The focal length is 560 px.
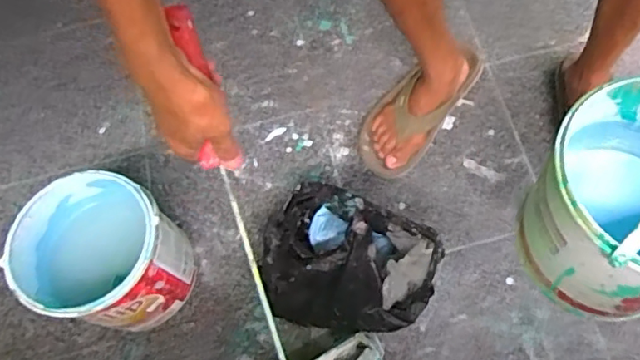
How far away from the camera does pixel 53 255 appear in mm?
809

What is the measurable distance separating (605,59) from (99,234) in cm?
76.0

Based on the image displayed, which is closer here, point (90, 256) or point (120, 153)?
point (90, 256)

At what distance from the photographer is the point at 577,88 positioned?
82.0cm

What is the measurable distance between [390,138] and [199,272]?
1.212ft

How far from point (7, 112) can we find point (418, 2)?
2.630 ft

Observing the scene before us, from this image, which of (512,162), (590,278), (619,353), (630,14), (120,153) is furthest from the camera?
(120,153)

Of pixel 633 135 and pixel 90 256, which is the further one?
pixel 90 256

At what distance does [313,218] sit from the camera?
0.811 meters

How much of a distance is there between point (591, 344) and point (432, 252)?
1.053ft

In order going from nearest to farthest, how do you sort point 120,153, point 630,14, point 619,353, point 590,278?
1. point 590,278
2. point 630,14
3. point 619,353
4. point 120,153

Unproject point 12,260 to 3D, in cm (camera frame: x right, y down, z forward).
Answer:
(-38.5, 10.1, 74.3)

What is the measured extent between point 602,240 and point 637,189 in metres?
0.194

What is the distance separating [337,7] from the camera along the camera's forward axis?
3.497 ft

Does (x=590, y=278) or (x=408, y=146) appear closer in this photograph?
(x=590, y=278)

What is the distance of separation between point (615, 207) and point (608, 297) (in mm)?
122

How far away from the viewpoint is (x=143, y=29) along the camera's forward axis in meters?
0.397

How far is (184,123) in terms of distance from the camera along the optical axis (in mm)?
455

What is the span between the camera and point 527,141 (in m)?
0.914

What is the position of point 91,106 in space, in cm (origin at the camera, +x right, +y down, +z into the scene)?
(-40.6, -13.2, 104.5)

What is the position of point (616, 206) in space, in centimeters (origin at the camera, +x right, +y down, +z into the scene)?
(31.6, 2.8, 57.0)

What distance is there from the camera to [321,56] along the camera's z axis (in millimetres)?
1026

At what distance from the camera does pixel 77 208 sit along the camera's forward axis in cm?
84.3
